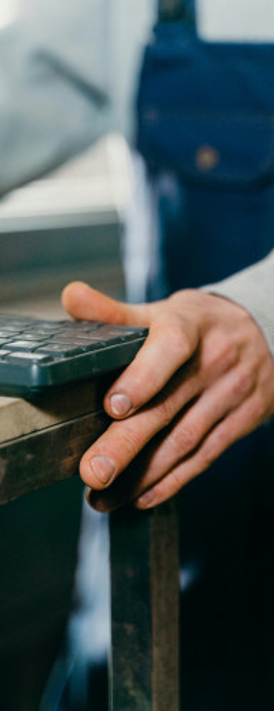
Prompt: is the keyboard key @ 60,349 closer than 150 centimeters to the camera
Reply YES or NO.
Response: YES

